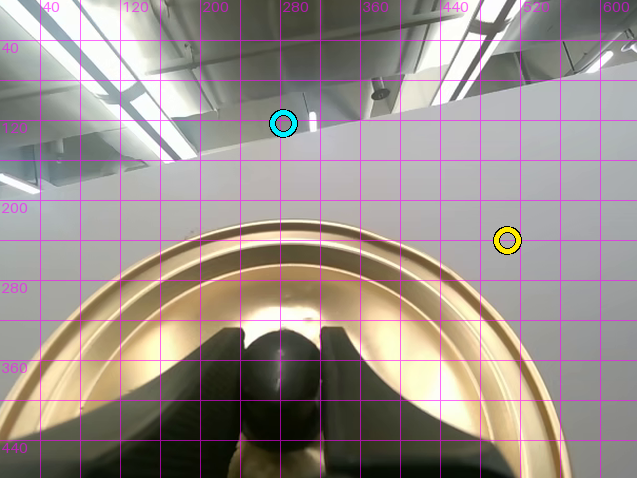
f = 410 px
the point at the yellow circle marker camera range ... 0.34 m.
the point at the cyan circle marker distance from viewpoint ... 3.15 m.
